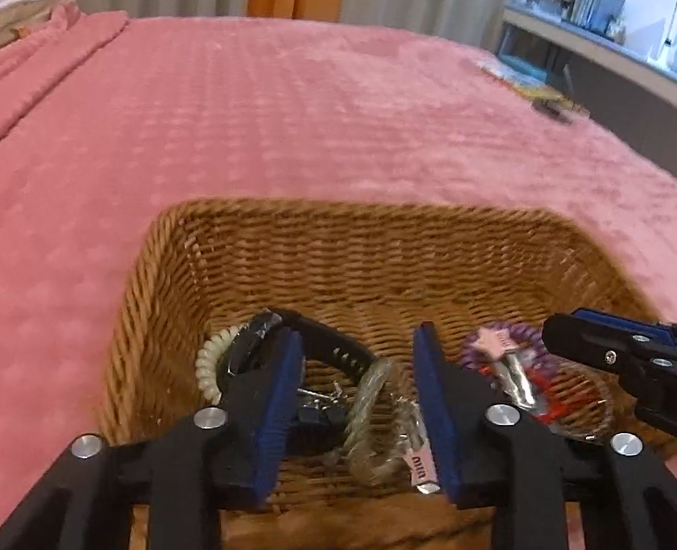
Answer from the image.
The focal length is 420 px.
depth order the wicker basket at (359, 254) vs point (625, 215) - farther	point (625, 215)
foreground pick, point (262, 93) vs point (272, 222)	point (272, 222)
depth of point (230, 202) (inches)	9.0
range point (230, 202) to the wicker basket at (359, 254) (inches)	3.2
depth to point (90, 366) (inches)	7.8
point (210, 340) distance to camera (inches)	8.6
